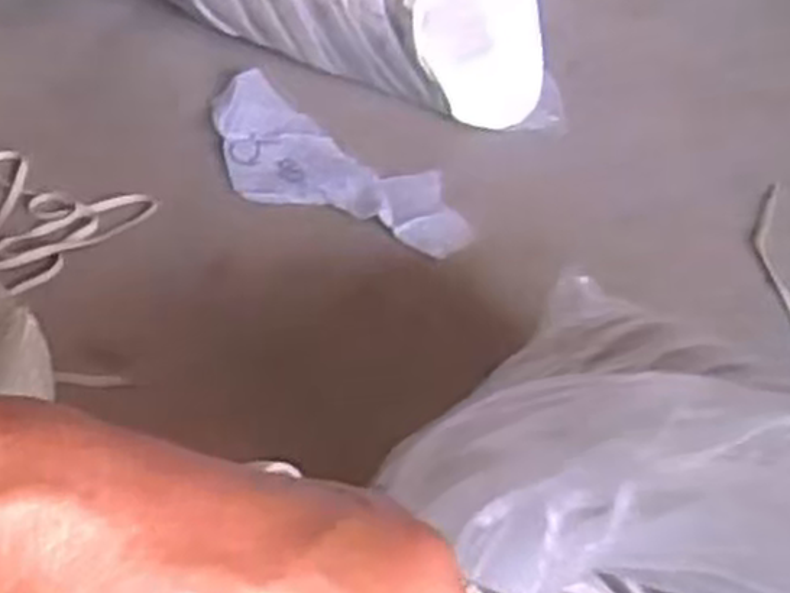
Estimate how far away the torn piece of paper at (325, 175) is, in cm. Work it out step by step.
Endpoints: (211, 103), (464, 248)
Actual size ≈ 27.4 cm
Size in the image = √((464 - 211)² + (248 - 103)²) = 292 px
Focal length ≈ 1090 px
Distance = focal length · actual size / size in the image = 1090 · 27.4 / 292 = 102.3 cm
